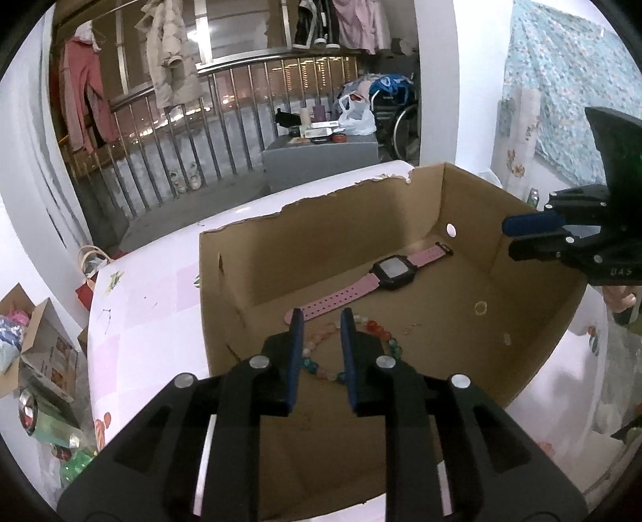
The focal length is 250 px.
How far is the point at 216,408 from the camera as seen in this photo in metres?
0.06

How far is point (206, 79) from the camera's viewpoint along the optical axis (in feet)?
4.85

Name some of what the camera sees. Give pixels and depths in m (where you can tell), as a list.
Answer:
- metal railing (181, 145): 1.702 m
- coloured bead bracelet (321, 361)
- gold ring (480, 308)
- pink-and-white table (141, 301): 0.297 m
- pink-strapped watch (391, 269): 0.278 m
- open cardboard box (321, 249): 0.267 m

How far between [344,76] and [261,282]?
2.46 metres

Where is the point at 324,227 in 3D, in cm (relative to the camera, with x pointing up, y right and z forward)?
(3.0, 0.3, 25.3)

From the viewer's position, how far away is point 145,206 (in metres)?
1.79

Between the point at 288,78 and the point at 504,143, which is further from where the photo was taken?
the point at 288,78

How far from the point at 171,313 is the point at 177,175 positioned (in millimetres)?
2036

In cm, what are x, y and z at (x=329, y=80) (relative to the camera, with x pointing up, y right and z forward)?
(167.5, 7.1, 191.3)

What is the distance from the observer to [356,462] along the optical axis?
0.14 metres

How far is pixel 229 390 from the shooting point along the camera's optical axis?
62mm

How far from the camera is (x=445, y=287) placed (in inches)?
10.48

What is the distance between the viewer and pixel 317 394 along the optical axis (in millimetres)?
192

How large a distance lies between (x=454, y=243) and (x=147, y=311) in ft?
1.47

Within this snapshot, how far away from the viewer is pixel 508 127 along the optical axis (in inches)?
41.82

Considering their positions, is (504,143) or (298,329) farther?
(504,143)

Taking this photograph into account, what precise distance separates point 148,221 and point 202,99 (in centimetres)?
110.8

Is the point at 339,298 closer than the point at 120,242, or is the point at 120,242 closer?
the point at 339,298
